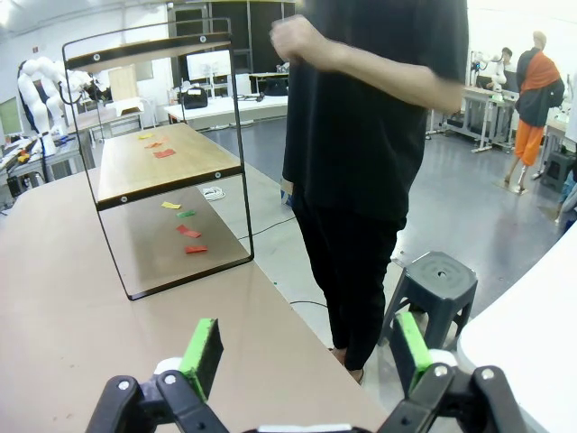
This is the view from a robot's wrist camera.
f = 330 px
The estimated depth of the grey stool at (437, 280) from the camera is 3.5 ft.
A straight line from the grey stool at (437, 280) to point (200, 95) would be 5.7 ft long.
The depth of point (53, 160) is 6.0 ft.
